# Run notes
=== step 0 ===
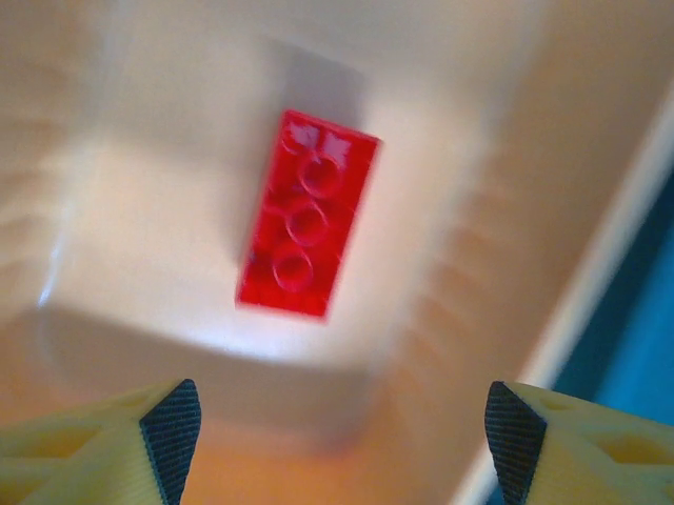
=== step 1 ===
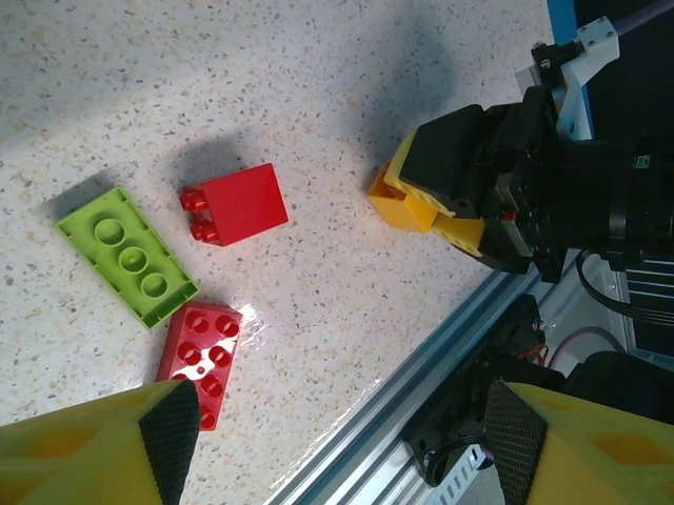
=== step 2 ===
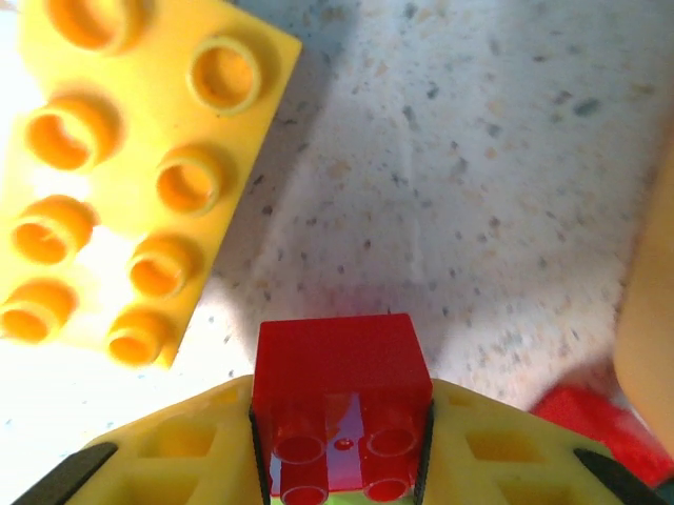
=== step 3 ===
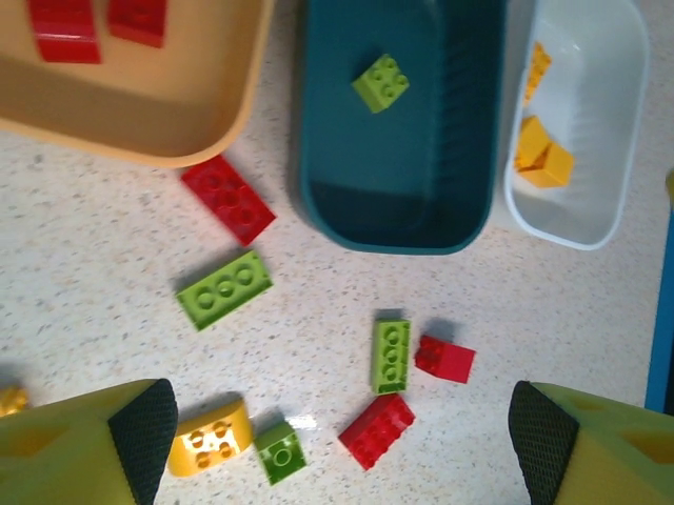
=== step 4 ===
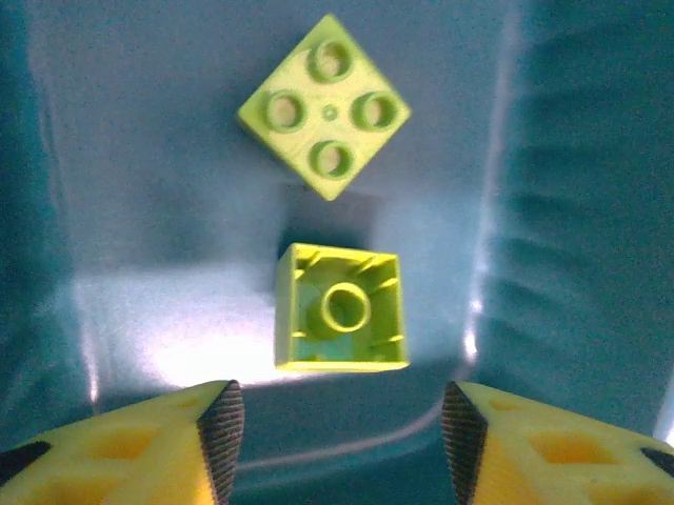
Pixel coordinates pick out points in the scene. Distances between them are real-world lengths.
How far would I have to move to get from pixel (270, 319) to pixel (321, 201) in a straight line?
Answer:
around 4.1 centimetres
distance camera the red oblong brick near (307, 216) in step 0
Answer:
around 13.0 centimetres
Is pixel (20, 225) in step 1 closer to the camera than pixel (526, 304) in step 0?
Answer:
nope
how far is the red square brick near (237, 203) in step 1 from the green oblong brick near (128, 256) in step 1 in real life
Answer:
around 5.7 centimetres
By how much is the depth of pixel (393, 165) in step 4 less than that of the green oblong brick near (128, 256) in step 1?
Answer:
6.3 centimetres
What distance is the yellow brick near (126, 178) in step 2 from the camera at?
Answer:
around 5.8 centimetres
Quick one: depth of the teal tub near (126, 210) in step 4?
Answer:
around 10.9 centimetres
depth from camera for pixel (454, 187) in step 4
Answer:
around 13.6 centimetres
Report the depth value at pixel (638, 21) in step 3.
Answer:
around 39.9 centimetres
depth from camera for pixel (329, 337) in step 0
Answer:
around 16.8 centimetres
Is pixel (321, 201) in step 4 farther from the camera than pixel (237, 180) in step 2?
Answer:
yep
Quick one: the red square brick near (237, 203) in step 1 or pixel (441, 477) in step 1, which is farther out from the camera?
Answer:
pixel (441, 477) in step 1
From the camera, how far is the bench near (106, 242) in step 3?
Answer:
around 26.9 centimetres
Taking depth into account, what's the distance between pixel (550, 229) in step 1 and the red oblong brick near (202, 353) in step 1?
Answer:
around 18.5 centimetres
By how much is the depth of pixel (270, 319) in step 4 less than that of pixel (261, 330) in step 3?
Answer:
18.9 centimetres
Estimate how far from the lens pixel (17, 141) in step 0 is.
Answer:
around 10.8 centimetres
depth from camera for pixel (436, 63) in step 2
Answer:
around 7.5 centimetres
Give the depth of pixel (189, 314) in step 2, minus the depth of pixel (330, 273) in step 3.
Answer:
-26.9 centimetres
